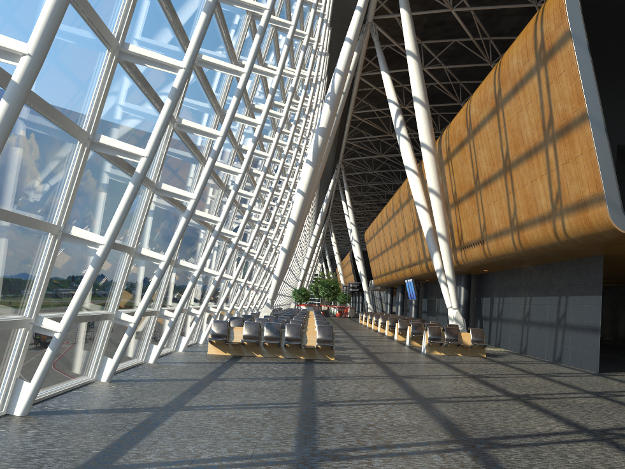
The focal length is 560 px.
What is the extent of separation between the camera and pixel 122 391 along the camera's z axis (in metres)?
8.18

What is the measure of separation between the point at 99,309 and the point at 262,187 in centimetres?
1221

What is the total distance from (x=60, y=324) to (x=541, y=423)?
6.22 meters

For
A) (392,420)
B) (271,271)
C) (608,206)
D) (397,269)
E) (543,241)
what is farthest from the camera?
(397,269)

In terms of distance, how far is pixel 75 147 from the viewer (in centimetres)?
656

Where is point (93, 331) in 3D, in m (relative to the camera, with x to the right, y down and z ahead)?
(-3.40, 1.50, 8.61)

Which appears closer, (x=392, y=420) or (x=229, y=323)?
(x=392, y=420)

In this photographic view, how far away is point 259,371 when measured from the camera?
36.6ft

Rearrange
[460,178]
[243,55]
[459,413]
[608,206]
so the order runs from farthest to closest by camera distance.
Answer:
[460,178] → [243,55] → [608,206] → [459,413]

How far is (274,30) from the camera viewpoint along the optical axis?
15.7m

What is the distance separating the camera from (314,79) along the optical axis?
20.8 metres

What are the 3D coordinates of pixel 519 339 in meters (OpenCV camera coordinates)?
(7.33, 3.70, 19.60)

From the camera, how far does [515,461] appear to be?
536 centimetres

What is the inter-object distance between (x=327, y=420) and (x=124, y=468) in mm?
2885

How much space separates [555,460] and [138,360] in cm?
864

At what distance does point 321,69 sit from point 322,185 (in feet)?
125

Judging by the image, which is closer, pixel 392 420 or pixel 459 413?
pixel 392 420

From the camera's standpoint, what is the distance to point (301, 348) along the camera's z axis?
1421 centimetres

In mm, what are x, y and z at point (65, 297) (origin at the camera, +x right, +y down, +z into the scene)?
(-3236, 822, 7313)

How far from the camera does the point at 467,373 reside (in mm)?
12671

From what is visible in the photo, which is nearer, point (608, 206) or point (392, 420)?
point (392, 420)

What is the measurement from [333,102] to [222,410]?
52.0 feet

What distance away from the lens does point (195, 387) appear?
884cm
